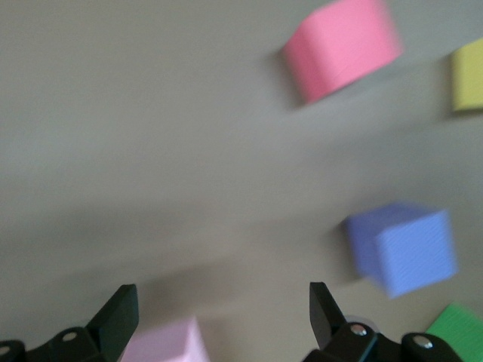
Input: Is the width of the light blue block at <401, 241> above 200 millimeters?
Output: No
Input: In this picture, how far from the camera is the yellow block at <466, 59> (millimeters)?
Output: About 295 millimeters from the camera.
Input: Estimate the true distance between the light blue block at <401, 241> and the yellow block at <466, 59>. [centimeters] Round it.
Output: 21 centimeters or so.
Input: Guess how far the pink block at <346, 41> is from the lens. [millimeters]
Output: 224 millimeters.
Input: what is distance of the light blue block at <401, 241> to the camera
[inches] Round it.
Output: Somewhere near 10 inches.
